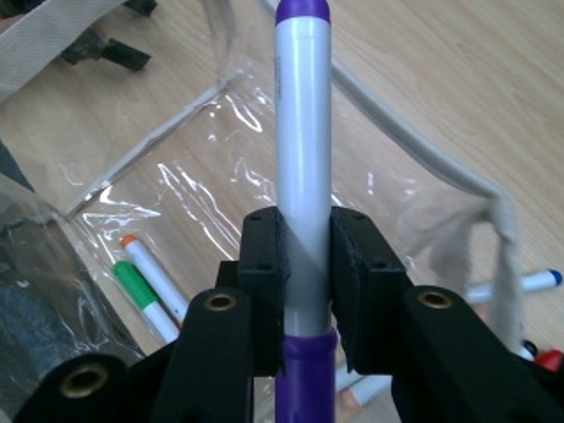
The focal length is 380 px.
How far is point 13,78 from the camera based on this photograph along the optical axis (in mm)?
205

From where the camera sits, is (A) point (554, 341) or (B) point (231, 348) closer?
(B) point (231, 348)

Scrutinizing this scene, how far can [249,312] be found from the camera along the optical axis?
70 millimetres

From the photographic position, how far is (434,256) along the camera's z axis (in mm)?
332

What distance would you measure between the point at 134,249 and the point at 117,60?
182 millimetres

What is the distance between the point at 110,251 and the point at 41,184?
96 millimetres

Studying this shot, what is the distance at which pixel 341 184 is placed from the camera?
1.146ft

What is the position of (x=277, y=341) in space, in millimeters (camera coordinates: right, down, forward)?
(-1, 27, 80)

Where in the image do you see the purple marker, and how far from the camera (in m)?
[304, 150], 0.110 m

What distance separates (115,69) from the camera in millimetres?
381

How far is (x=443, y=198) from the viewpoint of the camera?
0.346m

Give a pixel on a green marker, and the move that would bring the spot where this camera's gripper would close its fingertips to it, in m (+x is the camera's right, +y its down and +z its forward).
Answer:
[140,295], offset (-0.120, 0.061, 0.192)

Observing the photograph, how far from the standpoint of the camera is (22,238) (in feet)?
1.093

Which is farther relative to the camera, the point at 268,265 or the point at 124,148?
the point at 124,148

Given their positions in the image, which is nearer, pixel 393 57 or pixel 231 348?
pixel 231 348

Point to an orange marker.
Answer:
[148, 272]

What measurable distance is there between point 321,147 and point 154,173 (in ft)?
0.891

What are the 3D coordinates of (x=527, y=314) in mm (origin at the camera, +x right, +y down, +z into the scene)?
(202, 85, 319)

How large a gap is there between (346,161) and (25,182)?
0.298 metres

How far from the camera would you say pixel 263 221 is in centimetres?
10.7
